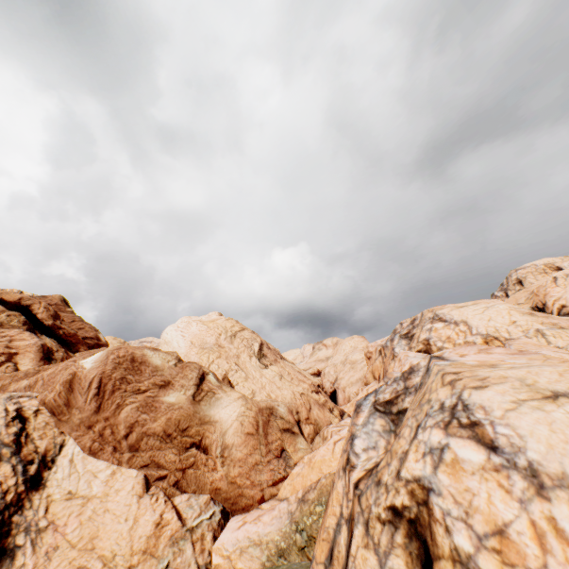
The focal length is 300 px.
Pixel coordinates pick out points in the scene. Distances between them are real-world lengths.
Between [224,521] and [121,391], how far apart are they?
1060 centimetres

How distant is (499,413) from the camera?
19.8ft

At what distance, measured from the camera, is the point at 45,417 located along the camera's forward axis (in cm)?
1941

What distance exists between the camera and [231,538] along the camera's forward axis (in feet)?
54.9

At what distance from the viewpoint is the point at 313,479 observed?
1945 centimetres

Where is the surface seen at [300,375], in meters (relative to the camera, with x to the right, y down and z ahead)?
(1.82, 10.15, 33.60)

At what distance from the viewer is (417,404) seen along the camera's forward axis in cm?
826

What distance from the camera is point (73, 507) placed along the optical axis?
1639 centimetres

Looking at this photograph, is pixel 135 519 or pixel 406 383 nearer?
pixel 406 383

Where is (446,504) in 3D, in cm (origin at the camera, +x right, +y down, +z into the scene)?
(311, 422, 578)

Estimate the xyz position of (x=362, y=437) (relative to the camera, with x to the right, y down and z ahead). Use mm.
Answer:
(2623, 5126, 10090)

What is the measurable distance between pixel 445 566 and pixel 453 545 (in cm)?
41

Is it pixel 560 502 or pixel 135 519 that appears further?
pixel 135 519

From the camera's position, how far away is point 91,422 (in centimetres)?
1956

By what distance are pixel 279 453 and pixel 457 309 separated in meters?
21.3

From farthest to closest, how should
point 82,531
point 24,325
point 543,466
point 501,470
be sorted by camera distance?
point 24,325 > point 82,531 > point 501,470 > point 543,466

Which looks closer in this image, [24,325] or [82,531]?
[82,531]

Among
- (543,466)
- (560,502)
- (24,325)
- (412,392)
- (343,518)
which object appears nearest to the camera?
(560,502)

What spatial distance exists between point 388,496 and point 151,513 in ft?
51.5

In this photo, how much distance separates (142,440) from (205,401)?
15.1ft

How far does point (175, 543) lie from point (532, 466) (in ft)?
58.7

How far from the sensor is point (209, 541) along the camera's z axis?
54.7ft

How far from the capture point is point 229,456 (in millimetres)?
20284
